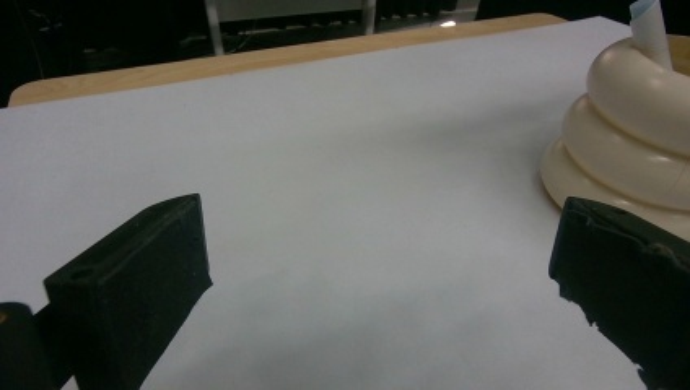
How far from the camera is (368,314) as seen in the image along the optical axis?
0.178m

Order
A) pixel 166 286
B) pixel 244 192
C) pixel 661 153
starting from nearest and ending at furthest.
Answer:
1. pixel 166 286
2. pixel 661 153
3. pixel 244 192

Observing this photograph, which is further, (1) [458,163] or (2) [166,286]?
(1) [458,163]

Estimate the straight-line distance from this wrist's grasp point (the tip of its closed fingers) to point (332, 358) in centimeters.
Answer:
8.4

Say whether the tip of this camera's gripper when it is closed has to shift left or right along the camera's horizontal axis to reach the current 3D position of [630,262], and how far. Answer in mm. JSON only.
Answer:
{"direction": "right", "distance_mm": 42}

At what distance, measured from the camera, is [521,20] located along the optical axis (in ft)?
1.985

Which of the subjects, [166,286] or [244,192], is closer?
[166,286]

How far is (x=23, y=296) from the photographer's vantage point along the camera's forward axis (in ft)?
0.573

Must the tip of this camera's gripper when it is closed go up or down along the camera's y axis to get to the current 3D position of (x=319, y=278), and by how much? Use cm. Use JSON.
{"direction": "down", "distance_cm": 3.7}

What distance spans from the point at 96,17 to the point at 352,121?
177.9 cm

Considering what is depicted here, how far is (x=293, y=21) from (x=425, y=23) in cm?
86.2

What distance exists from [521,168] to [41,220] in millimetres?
325

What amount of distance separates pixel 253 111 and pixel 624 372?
0.985 feet

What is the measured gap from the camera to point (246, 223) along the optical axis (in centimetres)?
21.7

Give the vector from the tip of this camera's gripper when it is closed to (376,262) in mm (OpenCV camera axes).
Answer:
(8, 31, 88)

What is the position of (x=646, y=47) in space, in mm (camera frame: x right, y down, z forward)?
(156, -77, 182)

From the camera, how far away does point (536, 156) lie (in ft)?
0.925

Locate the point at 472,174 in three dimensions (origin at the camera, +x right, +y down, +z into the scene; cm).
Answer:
(9.5, -1.6, 26.2)

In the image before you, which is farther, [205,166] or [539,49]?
[539,49]

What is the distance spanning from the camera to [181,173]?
24.7 centimetres

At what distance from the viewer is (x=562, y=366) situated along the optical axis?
164 mm

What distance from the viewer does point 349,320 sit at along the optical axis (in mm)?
175

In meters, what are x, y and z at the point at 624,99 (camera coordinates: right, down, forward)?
(0.144, -0.050, 0.181)

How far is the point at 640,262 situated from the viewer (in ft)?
0.202

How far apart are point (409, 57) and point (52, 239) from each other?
0.370 m

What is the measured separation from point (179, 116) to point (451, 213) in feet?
0.766

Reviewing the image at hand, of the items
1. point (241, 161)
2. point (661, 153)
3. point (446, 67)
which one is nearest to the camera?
point (661, 153)
